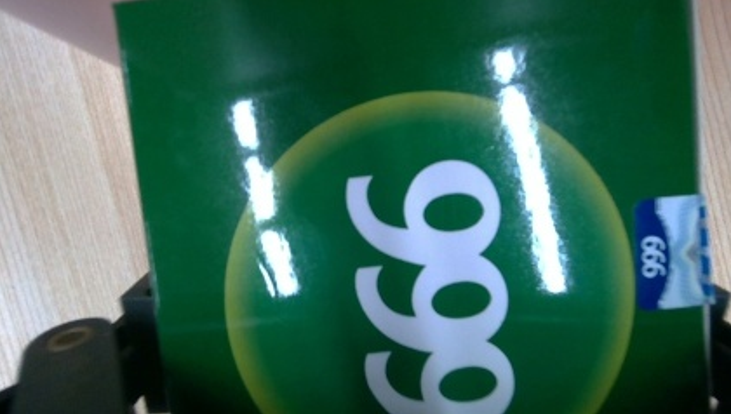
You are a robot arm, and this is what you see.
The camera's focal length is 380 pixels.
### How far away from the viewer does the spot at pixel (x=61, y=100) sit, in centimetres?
12.2

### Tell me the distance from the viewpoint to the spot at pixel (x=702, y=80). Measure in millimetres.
126

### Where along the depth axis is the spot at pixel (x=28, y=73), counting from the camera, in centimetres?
12.1

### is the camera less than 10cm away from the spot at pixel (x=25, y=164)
no

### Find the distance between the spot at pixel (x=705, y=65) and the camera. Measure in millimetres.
125

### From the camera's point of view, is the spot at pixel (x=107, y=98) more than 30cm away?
no

